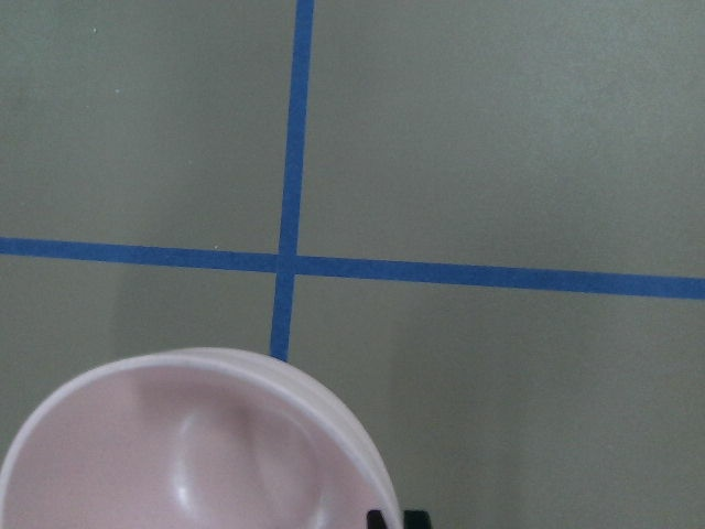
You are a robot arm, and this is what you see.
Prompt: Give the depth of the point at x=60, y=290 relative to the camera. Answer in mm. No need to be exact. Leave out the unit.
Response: 287

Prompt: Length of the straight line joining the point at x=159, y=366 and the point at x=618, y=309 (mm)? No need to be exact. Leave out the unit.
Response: 205

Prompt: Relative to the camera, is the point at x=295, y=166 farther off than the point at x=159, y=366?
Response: Yes

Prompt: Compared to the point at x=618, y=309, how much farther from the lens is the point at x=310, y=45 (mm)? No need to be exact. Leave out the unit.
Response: 39

